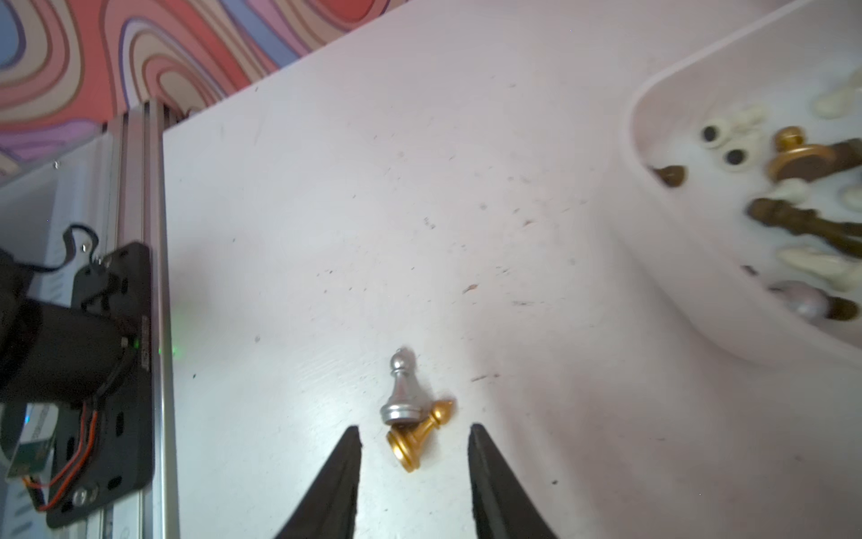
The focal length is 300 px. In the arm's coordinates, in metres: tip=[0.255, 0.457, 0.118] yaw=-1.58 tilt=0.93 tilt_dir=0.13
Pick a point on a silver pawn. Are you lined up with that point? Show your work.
Silver pawn: at (402, 391)
Where the gripper would land if lowered straight down: (446, 433)
Offset right in the picture ≈ -0.026 m
Offset up in the picture ≈ 0.023 m
Picture right, in the arm's axes = (cos(yaw), sin(yaw)) = (cos(-1.58), sin(-1.58)) = (-0.009, -1.000)
Picture up, in the arm's axes = (-sin(yaw), cos(yaw)) = (1.000, -0.009)
Move = offset right × picture right + offset up × picture up = -0.026 × (-0.009, -1.000) + 0.023 × (1.000, -0.009) = (0.023, 0.026) m
New position = tip + move = (0.255, 0.457) + (0.023, 0.026) = (0.278, 0.483) m
Length of the move = √(0.023² + 0.026²) = 0.035 m
Lined up (within 0.02 m)? 0.035 ≥ 0.02, so no
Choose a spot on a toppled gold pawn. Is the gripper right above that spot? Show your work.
Toppled gold pawn: at (418, 436)
Where the gripper would land if lowered straight down: (446, 433)
Offset right in the picture ≈ -0.015 m
Offset up in the picture ≈ -0.001 m
Picture right, in the arm's axes = (cos(yaw), sin(yaw)) = (cos(-1.58), sin(-1.58)) = (-0.009, -1.000)
Picture up, in the arm's axes = (-sin(yaw), cos(yaw)) = (1.000, -0.009)
Move = offset right × picture right + offset up × picture up = -0.015 × (-0.009, -1.000) + (-0.001) × (1.000, -0.009) = (-0.001, 0.015) m
New position = tip + move = (0.255, 0.457) + (-0.001, 0.015) = (0.254, 0.472) m
Length of the move = √((-0.001)² + 0.015²) = 0.015 m
Lined up (within 0.02 m)? 0.015 < 0.02, so yes
